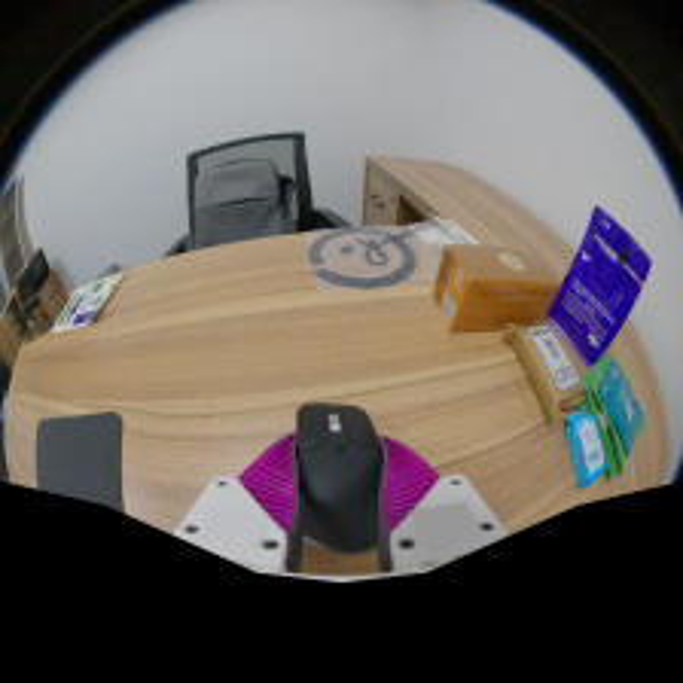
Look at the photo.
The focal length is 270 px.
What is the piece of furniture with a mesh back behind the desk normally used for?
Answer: Sitting on
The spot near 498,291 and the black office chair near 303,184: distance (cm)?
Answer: 75.9 centimeters.
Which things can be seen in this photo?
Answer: A desk, a chair, a computer mouse, a dark mat, boxes and colourful packets
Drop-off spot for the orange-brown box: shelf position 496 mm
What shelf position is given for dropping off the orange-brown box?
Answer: 496 mm
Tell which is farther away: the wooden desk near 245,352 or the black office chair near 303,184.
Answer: The black office chair.
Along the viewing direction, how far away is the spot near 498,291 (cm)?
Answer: 24.1 centimeters.
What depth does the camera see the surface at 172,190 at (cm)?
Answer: 112.2 centimeters.
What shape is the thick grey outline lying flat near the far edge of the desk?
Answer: It is a round ring.
